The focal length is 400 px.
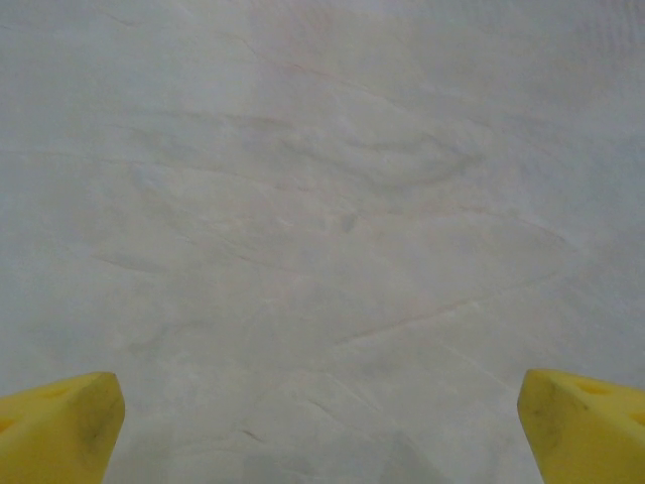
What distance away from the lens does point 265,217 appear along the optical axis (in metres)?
0.165

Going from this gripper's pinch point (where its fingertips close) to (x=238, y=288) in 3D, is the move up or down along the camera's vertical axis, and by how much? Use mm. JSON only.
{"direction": "up", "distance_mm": 18}

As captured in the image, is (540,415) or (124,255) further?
(124,255)

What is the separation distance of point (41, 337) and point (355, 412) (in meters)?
0.106

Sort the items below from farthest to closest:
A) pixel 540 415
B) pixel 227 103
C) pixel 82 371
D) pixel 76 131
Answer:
pixel 227 103 > pixel 76 131 > pixel 82 371 > pixel 540 415

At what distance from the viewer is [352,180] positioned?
0.182m

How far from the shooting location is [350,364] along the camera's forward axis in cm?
13.6

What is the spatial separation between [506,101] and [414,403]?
0.608ft

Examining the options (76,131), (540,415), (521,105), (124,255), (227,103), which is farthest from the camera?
(521,105)

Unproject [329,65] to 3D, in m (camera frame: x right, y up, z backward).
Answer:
(0.007, 0.103, -0.229)

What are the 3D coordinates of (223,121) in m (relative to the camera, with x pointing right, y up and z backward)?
(-0.046, 0.060, -0.193)

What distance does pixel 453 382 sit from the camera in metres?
0.137

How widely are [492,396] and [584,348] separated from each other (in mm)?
46

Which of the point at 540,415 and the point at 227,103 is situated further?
the point at 227,103

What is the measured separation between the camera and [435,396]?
13.4 centimetres

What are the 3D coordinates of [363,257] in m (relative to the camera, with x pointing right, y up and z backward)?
(0.019, -0.006, -0.160)

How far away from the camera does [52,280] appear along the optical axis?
140 millimetres

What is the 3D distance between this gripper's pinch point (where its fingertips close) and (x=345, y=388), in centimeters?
4.2

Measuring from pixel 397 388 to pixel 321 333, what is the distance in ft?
0.104

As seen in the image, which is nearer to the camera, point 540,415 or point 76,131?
point 540,415

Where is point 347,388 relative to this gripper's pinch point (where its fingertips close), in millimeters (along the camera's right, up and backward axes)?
(9, -13, -39)

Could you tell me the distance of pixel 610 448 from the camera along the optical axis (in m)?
0.066

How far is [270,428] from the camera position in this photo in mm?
123

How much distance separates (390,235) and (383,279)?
2.2 cm

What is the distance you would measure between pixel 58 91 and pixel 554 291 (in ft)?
0.804

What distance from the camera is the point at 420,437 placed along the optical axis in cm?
12.6

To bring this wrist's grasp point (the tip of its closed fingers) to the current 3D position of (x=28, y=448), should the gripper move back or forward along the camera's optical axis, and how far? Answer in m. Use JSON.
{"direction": "back", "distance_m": 0.027}
